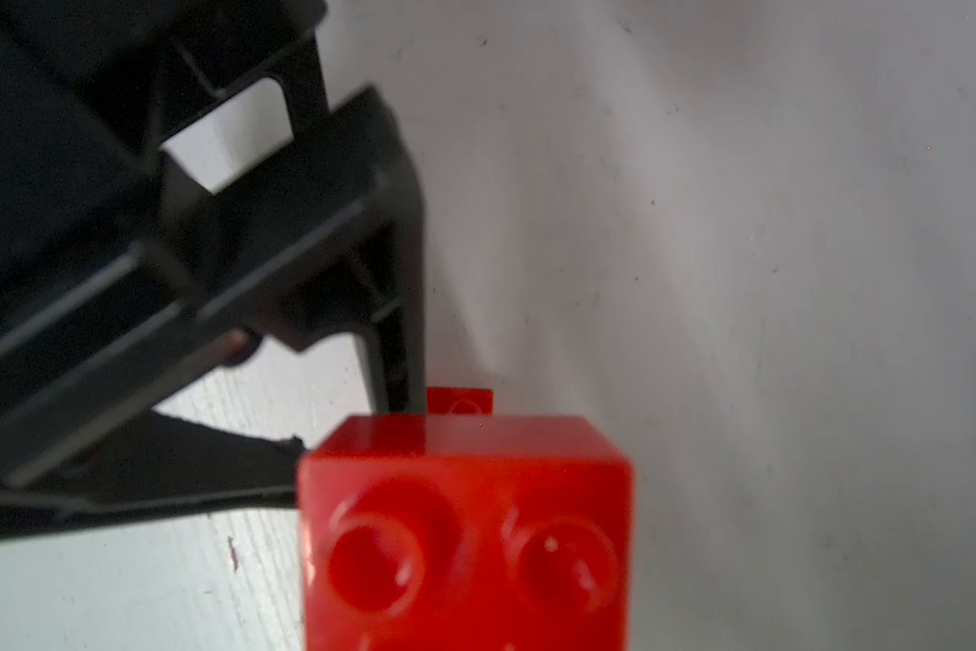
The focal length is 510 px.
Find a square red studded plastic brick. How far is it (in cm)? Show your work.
Location: (463, 517)
Endpoints: (305, 609), (626, 608)
Apparent size = √((626 − 305)² + (609 − 608)²) = 321 px
Real size ≈ 3.6 cm
Distance from the camera = focal length × real size / apparent size = 510 × 3.6 / 321 = 5.7 cm
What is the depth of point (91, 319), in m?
0.049
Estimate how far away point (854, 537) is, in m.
0.154
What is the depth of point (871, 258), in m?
0.159
